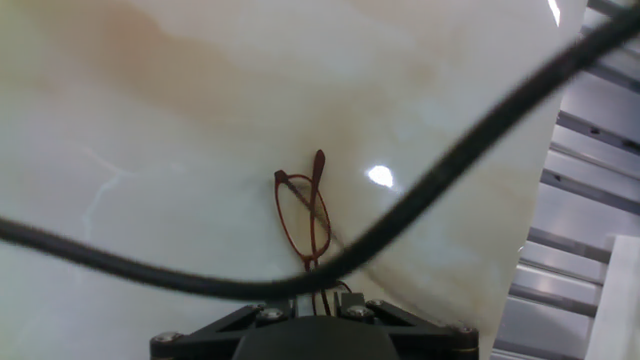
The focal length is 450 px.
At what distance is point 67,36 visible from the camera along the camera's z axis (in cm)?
22.5

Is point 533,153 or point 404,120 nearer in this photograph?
point 404,120

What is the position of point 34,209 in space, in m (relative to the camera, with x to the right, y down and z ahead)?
(-0.146, 0.017, 0.230)

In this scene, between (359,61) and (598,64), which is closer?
(359,61)

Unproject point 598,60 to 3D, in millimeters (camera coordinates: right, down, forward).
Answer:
(182, -76, 300)

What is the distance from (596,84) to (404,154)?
5.65 inches

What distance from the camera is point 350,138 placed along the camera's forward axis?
0.27 metres

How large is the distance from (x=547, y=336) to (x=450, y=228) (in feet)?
0.37

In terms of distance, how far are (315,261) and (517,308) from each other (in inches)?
5.75

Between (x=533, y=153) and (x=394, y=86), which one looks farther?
(x=533, y=153)

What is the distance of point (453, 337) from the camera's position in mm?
114

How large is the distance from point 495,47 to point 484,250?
0.13 metres

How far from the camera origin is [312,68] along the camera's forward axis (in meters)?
0.26

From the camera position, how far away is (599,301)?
1.057 ft

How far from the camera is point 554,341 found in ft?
1.04

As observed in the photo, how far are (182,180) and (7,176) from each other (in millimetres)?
83

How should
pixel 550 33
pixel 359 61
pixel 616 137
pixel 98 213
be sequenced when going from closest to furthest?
pixel 98 213
pixel 359 61
pixel 550 33
pixel 616 137

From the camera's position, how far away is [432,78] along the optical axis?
0.896 ft

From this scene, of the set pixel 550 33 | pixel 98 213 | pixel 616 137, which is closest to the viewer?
pixel 98 213

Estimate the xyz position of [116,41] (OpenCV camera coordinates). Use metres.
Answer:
(-0.104, -0.068, 0.230)

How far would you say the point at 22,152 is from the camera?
0.23 m

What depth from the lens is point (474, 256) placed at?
0.29 m

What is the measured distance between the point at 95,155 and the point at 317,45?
132 millimetres
